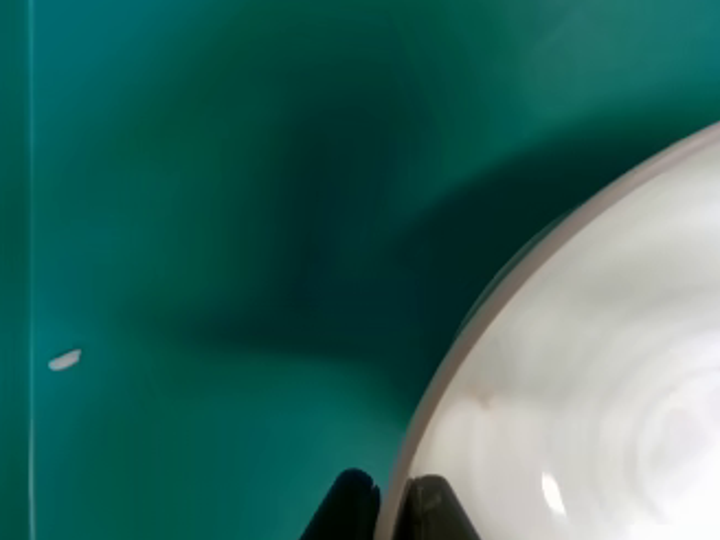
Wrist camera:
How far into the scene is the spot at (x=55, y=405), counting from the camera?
12.5 centimeters.
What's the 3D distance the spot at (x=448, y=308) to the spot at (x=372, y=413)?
2.3 centimeters.
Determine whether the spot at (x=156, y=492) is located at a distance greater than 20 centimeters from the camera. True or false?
False.
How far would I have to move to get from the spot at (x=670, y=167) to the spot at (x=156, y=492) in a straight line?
10.1 centimeters.
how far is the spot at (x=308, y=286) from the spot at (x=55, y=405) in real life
4.9 centimeters.
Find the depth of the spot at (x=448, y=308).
11.5 centimeters.
